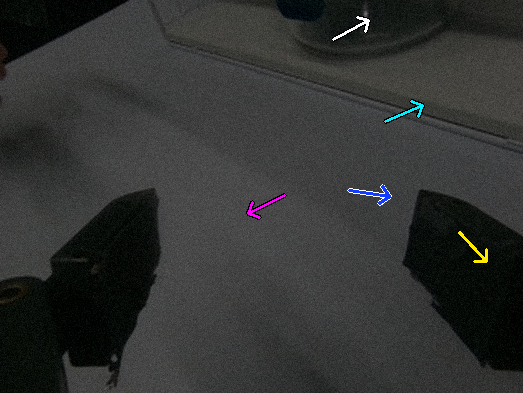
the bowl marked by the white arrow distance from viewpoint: 0.232 m
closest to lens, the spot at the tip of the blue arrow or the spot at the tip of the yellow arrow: The spot at the tip of the yellow arrow
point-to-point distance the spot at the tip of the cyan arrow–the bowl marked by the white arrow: 0.070 m
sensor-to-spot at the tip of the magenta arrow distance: 0.199 m
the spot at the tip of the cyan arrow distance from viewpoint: 0.209 m
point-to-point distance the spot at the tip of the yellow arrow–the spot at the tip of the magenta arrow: 0.137 m
